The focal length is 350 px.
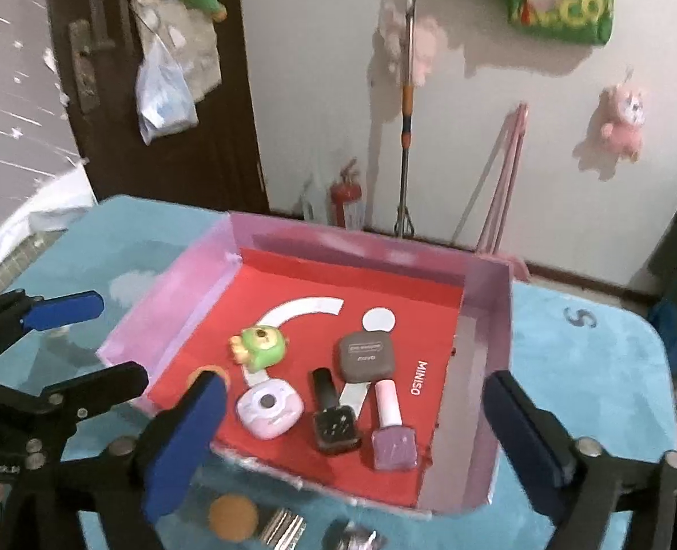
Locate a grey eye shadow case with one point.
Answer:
(367, 354)

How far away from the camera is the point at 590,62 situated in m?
0.740

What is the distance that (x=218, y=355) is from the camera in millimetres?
325

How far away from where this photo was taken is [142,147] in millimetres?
896

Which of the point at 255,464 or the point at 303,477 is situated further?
the point at 303,477

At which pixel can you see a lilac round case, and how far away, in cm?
(270, 408), 25.6 cm

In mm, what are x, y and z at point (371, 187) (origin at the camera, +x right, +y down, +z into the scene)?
(134, -363, 1415)

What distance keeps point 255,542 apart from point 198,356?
0.188 m

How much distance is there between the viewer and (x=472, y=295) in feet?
1.116

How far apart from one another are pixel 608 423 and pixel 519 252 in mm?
1225

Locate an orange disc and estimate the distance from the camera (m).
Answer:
(233, 517), 0.200 m

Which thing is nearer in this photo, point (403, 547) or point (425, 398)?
point (403, 547)

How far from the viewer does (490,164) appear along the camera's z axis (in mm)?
1144

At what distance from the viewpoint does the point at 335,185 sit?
4.502ft

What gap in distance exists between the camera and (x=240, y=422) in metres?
0.271

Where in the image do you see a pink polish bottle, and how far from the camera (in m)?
(393,431), 0.242 m

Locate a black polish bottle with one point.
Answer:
[333,414]

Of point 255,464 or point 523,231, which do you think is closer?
point 255,464

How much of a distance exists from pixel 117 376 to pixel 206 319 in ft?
0.775

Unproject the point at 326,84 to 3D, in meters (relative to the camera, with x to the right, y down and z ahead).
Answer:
(-0.050, -0.715, 1.183)

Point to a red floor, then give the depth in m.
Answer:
(438,330), 0.327 m

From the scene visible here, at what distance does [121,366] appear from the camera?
133mm

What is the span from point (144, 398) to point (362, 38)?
121.3 cm
